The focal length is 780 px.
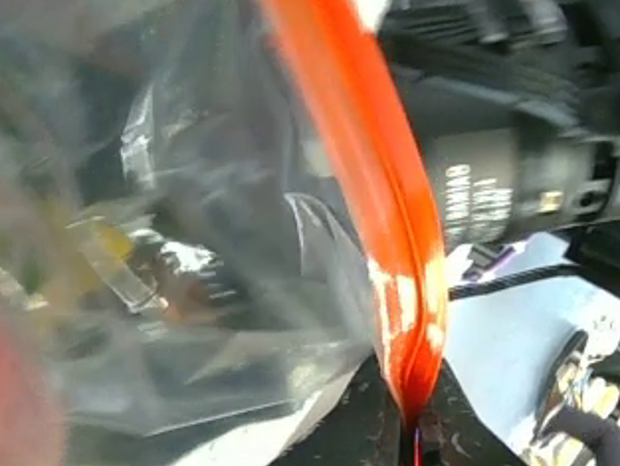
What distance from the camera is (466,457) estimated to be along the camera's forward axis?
0.088 m

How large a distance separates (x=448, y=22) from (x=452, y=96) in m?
0.019

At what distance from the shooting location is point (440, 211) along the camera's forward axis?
16.3 centimetres

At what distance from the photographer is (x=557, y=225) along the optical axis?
0.178 metres

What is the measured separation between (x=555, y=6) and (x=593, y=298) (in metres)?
0.726

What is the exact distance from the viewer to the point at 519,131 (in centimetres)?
16.0

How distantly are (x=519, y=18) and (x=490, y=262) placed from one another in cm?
39.3

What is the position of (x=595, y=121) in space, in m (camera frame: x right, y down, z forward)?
(0.061, -0.024, 0.160)

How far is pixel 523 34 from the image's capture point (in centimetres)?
16.3

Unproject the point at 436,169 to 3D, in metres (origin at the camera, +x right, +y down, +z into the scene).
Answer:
(0.026, -0.013, 0.159)

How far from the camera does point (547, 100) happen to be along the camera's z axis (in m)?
0.158

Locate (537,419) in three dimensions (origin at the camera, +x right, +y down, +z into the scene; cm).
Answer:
(27.6, 22.6, 90.2)

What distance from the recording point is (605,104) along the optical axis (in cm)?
15.9

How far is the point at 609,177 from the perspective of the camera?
0.168m

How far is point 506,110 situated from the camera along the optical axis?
0.160m

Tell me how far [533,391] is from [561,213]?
703 mm
